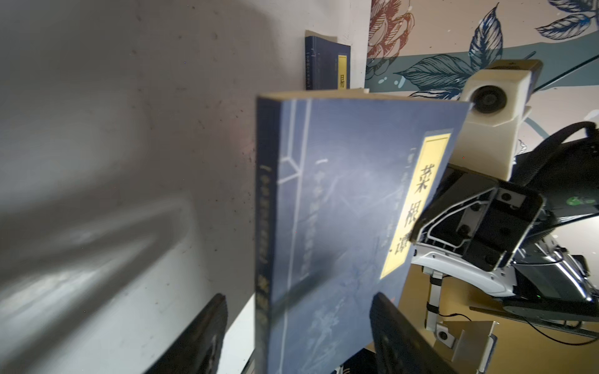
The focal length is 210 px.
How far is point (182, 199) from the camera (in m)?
0.111
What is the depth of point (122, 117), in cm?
8.2
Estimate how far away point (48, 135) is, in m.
0.065
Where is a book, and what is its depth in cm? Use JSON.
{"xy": [354, 151], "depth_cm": 7.3}
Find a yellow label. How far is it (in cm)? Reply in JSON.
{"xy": [435, 143], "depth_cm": 11.1}
